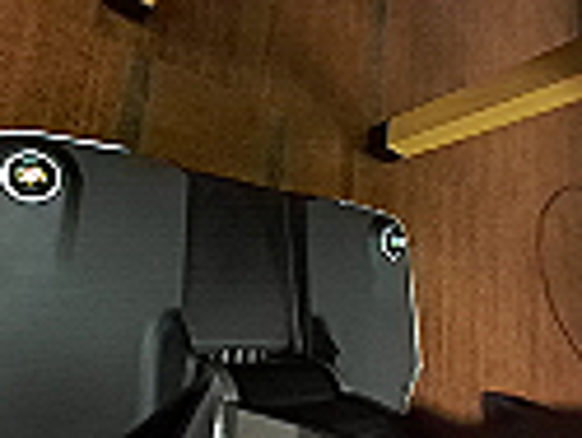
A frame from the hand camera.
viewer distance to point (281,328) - 60.1 centimeters
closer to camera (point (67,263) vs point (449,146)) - point (67,263)
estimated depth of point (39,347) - 41.8 centimeters
